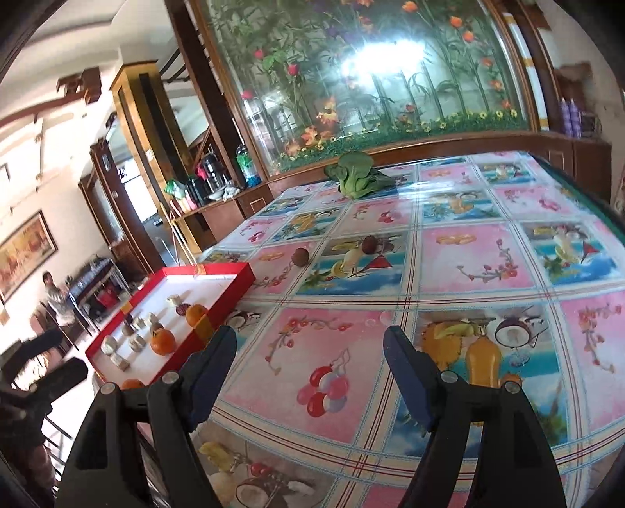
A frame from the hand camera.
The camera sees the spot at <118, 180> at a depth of 2610 mm.
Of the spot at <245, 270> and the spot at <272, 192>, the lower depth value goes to the spot at <245, 270>.
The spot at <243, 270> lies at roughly 328 mm from the camera.
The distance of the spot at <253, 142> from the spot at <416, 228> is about 1458 mm.
